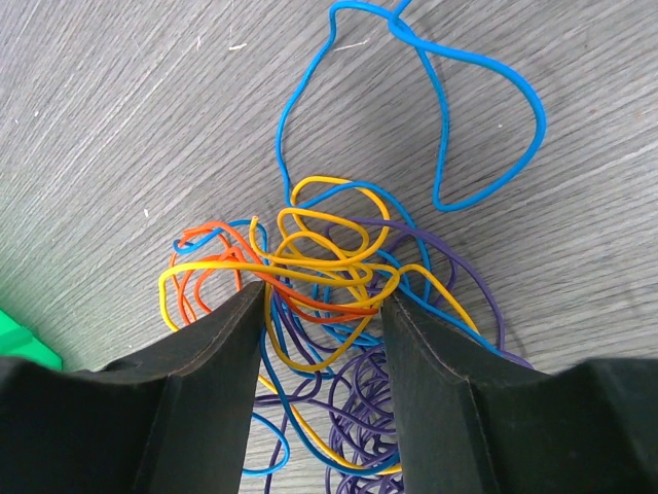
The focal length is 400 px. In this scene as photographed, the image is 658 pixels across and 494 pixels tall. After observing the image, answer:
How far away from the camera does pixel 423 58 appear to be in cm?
11.6

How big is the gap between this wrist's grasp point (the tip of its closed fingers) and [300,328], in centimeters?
2.5

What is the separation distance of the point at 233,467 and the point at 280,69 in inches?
5.06

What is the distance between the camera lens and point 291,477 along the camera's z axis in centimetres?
20.7

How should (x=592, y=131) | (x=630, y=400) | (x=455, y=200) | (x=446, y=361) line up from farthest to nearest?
(x=455, y=200) → (x=592, y=131) → (x=446, y=361) → (x=630, y=400)

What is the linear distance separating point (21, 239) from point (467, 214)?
0.282 metres

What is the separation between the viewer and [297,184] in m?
0.154

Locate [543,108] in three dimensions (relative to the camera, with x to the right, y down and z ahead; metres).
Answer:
(0.060, -0.039, 0.113)

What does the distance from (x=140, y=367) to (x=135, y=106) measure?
15.2cm

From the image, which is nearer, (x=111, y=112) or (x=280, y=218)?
(x=280, y=218)

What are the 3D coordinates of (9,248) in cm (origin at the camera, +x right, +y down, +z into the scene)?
(-22.1, 0.1, 27.4)

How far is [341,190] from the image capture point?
14.8cm

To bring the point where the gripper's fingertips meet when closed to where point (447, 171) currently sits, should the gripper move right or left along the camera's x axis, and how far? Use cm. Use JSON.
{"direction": "right", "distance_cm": 4.0}

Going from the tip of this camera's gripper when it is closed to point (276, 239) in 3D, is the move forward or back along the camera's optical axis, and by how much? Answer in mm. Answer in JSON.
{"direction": "forward", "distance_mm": 19}

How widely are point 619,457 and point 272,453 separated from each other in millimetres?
201

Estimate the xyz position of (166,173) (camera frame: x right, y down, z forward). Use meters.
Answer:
(-0.076, -0.034, 0.186)

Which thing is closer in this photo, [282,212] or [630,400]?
[630,400]

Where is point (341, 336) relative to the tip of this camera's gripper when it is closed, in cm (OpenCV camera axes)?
(0.7, 1.8, 1.1)

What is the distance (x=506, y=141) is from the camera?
11.9cm

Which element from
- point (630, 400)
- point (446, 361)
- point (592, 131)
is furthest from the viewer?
point (592, 131)

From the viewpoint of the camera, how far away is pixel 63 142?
214 mm

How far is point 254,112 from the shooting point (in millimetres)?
155

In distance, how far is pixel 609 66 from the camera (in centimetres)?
10.4

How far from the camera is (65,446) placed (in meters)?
0.043

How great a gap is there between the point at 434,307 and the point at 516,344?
29 millimetres

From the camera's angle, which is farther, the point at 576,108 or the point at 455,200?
the point at 455,200
